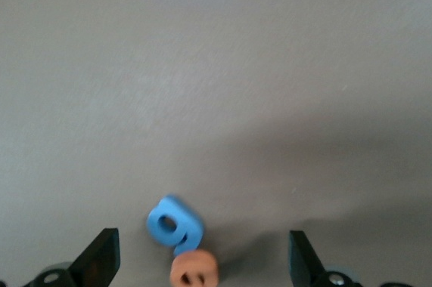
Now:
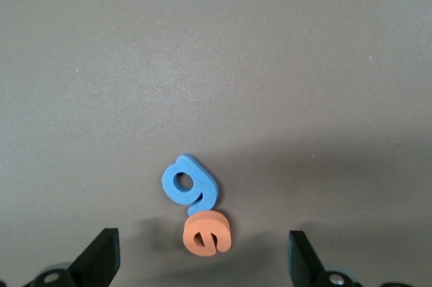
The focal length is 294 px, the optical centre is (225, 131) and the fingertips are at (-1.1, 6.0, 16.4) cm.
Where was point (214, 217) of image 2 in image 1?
[199, 258]
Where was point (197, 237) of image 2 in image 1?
[183, 278]
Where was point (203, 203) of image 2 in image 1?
[189, 243]
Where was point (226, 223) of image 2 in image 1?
[212, 263]
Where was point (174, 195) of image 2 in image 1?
[159, 238]
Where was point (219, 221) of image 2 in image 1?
[203, 262]
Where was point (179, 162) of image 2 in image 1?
[162, 205]
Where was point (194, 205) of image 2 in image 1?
[179, 245]
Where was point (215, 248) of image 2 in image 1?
out of view
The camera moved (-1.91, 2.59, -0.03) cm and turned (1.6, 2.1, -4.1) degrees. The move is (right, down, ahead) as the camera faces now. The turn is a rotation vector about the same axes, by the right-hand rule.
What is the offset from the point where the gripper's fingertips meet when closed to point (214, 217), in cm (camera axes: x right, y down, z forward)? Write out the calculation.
In image 1: (199, 258)
Lens distortion: small
With the camera's turn undone = (199, 258) rotated by (-1.6, -2.1, 4.1) degrees = (178, 266)
Shift in y = 266 - 217 = 49 px
Pixels from centre = 266 - 131 = 135 px
Depth = (focal length * move down - pixels from centre * move ahead) / shift = (294 * 2.59 - 135 * (-0.03)) / 49 = (761.46 - (-4.05)) / 49 = 765.51 / 49 = 15.6 cm
Right of the camera = (x - centre x) * depth / focal length = (214 - 225) * 15.6 / 294 = -0.6 cm
Down from the camera = (y - centre y) * depth / focal length = (217 - 131) * 15.6 / 294 = 4.6 cm
From the fingertips = (right, down, depth) - fingertips = (-0.6, 4.6, 15.6) - (-1.1, 6.0, 16.4) = (0.5, -1.4, -0.8) cm
Between the fingers? maybe
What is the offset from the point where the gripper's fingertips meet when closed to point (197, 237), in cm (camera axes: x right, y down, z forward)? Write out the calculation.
In image 1: (183, 278)
Lens distortion: small
With the camera's turn undone = (183, 278) rotated by (-1.6, -2.1, 4.1) degrees = (160, 286)
Shift in y = 286 - 237 = 49 px
Pixels from centre = 286 - 131 = 155 px
Depth = (focal length * move down - pixels from centre * move ahead) / shift = (294 * 2.59 - 155 * (-0.03)) / 49 = (761.46 - (-4.65)) / 49 = 766.11 / 49 = 15.6 cm
Right of the camera = (x - centre x) * depth / focal length = (197 - 225) * 15.6 / 294 = -1.5 cm
Down from the camera = (y - centre y) * depth / focal length = (237 - 131) * 15.6 / 294 = 5.6 cm
From the fingertips = (right, down, depth) - fingertips = (-1.5, 5.6, 15.6) - (-1.1, 6.0, 16.4) = (-0.4, -0.4, -0.8) cm
Between the fingers? yes
